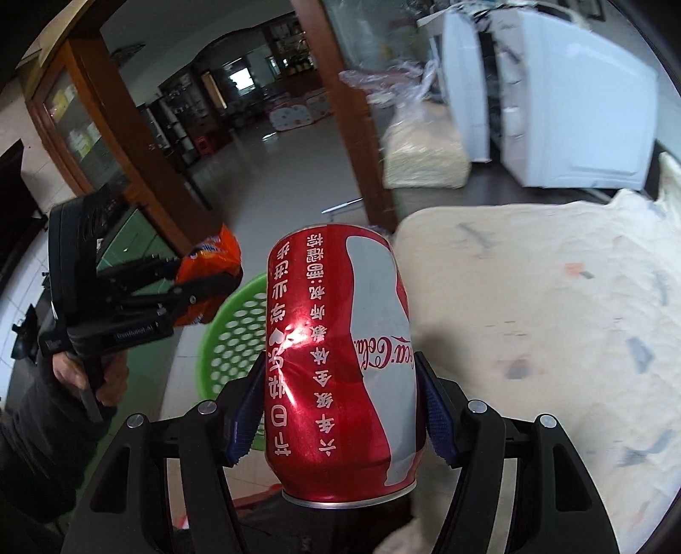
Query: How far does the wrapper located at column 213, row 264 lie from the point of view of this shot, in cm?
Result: ~18.9 cm
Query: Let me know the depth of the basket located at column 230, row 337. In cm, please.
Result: ~40.7 cm
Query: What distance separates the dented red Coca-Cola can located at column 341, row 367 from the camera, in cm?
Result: ~8.7 cm
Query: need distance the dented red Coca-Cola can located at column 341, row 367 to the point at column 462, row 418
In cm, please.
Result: ~4.5 cm
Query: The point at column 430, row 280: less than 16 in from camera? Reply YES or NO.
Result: YES
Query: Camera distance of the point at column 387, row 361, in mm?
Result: ~91 mm
